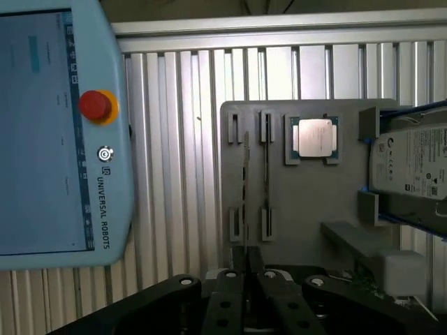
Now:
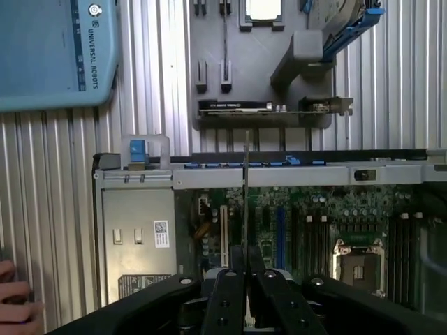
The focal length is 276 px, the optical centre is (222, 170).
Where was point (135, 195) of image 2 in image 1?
out of view
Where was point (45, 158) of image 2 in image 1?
[47, 310]
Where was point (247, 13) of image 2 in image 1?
[294, 148]
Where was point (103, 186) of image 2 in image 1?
out of view
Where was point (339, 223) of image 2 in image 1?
out of view
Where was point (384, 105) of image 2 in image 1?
out of view
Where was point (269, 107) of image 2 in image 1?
hidden
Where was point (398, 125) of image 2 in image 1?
out of view
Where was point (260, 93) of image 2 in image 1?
[307, 240]
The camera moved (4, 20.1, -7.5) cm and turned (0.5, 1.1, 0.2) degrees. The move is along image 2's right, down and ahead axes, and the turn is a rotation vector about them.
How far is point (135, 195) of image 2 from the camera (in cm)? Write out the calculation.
Same point in image 1: out of view, so can't triangulate
Depth by eye ≈ 25.0 cm
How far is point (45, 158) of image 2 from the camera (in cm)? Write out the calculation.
Same point in image 1: (47, 310)
Lens distortion: small
Corrected for the turn = (47, 310) rotated by (-0.5, -1.1, -0.2) degrees = (39, 315)
Disparity in y = 315 − 158 = 157 px
Pixels from centre = 315 − 170 = 145 px
Depth = (focal length × move down − pixels from centre × move ahead) / disparity = (276 × 20.1 − 145 × (-7.5)) / 157 = (5547.6 − (-1087.5)) / 157 = 6635.1 / 157 = 42.3 cm
